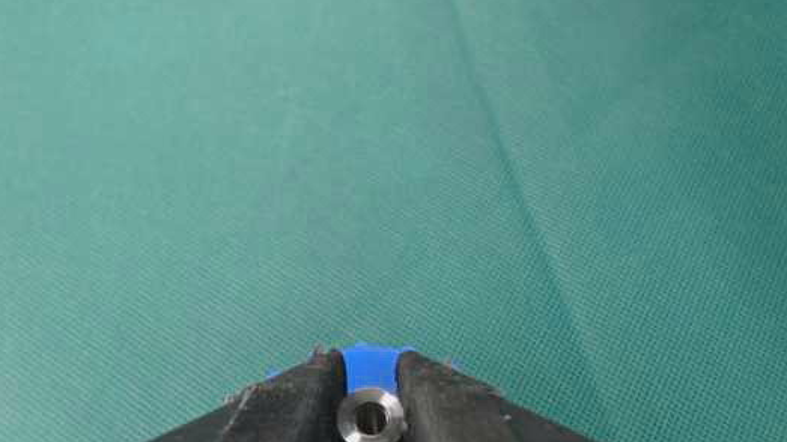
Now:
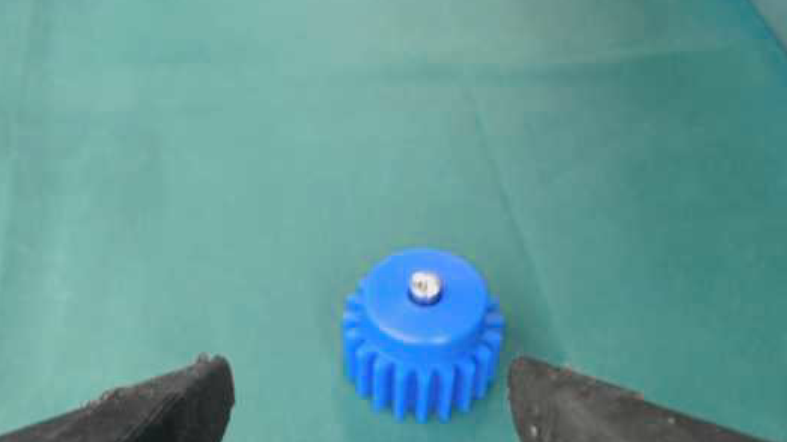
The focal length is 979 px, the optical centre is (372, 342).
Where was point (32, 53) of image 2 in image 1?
out of view
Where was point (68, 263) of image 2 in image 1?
out of view
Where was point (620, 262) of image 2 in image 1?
[724, 293]
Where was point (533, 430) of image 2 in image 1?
on the gripper
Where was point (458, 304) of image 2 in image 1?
out of view
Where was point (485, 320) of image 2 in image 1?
out of view
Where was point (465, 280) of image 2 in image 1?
hidden
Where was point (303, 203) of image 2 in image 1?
[140, 196]
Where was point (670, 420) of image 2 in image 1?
on the gripper
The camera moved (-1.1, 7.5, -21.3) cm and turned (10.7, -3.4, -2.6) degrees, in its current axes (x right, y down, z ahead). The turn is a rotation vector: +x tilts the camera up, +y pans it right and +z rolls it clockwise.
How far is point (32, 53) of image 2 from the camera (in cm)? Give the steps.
In image 1: out of view, so can't triangulate
Depth ≈ 54.9 cm
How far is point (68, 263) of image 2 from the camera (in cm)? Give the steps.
In image 1: out of view, so can't triangulate
Depth ≈ 44.8 cm
